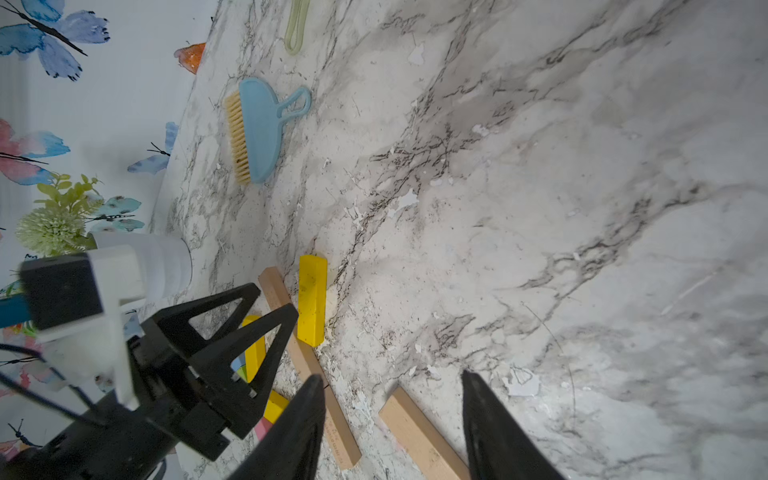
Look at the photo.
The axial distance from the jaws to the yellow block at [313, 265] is 178 mm.
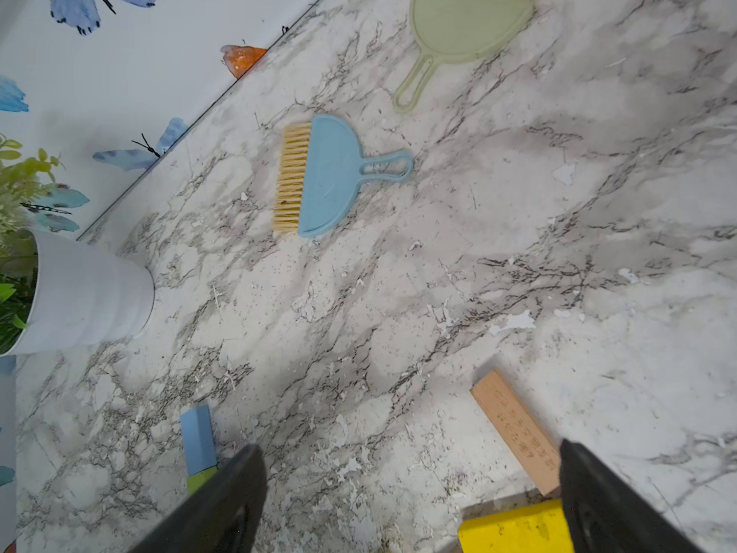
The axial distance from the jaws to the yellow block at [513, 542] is 59 mm.
